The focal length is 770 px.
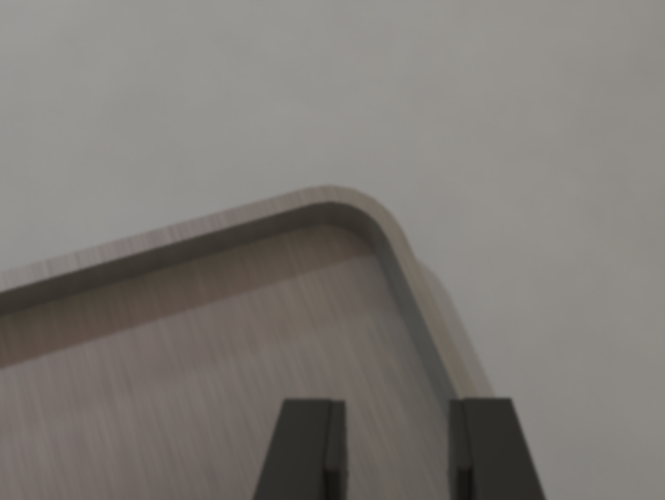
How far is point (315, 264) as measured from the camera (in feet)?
0.805

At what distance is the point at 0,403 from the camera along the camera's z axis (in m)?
0.217

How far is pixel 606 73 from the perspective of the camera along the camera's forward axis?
299 millimetres

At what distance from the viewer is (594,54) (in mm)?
302

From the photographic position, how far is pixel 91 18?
0.899 feet

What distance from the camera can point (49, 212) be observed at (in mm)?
243

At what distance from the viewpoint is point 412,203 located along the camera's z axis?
0.263 m

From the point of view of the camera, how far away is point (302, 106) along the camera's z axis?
0.892 feet
